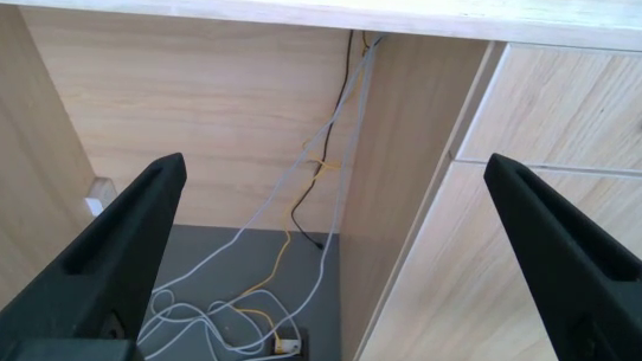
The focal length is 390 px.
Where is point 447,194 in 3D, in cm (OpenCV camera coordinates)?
(14.2, 1.6, 45.8)

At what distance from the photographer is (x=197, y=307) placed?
1178mm

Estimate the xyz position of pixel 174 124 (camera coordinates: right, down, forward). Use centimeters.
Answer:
(-38.7, -14.8, 105.9)

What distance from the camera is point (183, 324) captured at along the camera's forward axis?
1143 mm

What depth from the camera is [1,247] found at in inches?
33.44

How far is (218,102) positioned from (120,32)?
26.0cm

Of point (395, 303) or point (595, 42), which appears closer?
point (595, 42)

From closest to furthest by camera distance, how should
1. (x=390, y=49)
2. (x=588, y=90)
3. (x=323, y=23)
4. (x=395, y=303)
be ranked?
(x=323, y=23) → (x=588, y=90) → (x=395, y=303) → (x=390, y=49)

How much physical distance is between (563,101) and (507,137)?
0.180ft

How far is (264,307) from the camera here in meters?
1.187

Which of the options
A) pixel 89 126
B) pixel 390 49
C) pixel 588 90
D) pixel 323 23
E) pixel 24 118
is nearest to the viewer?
pixel 323 23

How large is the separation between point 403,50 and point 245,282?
86.2 centimetres

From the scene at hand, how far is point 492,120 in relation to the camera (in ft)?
1.248

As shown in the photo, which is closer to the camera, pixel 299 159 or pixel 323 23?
pixel 323 23

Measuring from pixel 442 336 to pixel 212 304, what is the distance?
27.76 inches

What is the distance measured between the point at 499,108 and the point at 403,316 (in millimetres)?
437

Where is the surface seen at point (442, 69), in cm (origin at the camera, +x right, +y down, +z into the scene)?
(13.7, -12.6, 45.9)

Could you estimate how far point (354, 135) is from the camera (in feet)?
3.448

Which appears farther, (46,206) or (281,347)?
(281,347)

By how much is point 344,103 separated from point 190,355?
793mm

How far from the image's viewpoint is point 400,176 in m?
0.607

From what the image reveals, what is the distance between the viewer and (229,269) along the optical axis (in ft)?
4.141

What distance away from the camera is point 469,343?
0.762 m
